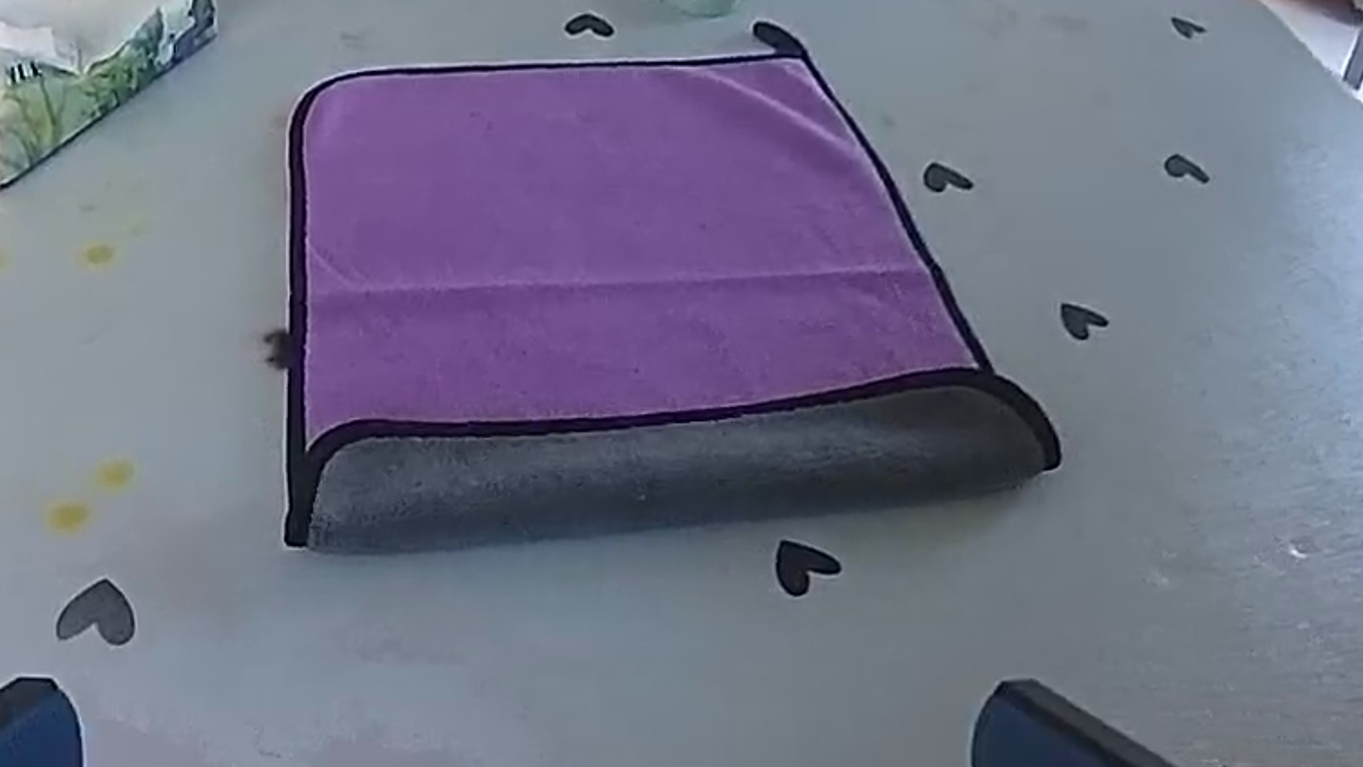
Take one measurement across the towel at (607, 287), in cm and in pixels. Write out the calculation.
Actual size ≈ 29.7 cm
Opposite edges: (286, 321), (930, 254)
Size in pixels = √((930 − 286)² + (321 − 254)²) = 647 px
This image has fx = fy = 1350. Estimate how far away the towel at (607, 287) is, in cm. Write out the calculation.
Depth = focal length × actual size / size in pixels = 1350 × 29.7 / 647 = 62.0 cm
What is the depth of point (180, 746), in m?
0.42
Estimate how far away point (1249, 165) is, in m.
0.70
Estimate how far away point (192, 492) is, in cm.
49.5
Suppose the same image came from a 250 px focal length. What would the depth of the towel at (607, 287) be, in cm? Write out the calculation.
Depth = focal length × actual size / size in pixels = 250 × 29.7 / 647 = 11.5 cm
